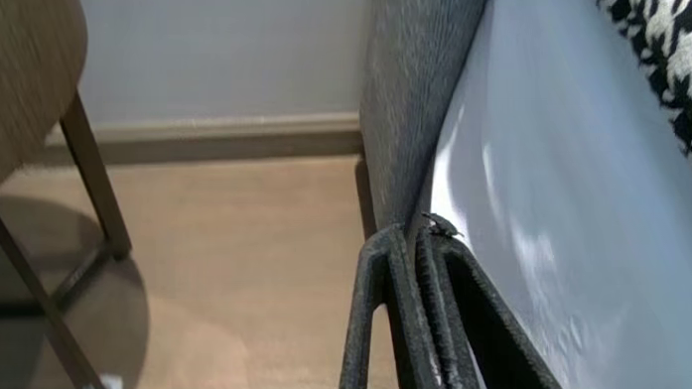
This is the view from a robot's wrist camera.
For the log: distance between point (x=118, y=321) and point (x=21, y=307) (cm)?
about 13.2 cm
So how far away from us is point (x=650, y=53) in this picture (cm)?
about 23.7 cm
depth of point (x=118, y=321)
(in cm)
about 87.3 cm
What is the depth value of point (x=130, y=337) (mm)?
about 859 mm
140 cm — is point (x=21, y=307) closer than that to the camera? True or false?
true
